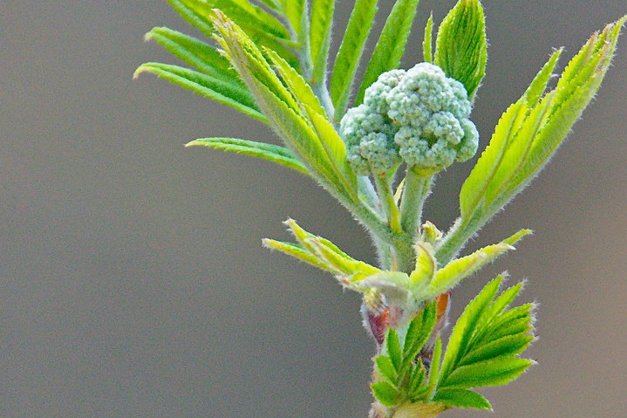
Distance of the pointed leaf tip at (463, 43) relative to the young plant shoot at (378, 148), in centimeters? 1.7 cm
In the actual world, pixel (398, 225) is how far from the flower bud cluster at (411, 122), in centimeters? 1.5 cm
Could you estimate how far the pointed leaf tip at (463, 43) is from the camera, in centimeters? 13.3 cm
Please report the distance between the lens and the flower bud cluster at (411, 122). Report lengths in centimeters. 12.6 cm
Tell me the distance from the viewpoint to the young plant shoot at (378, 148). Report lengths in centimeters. 12.7 cm
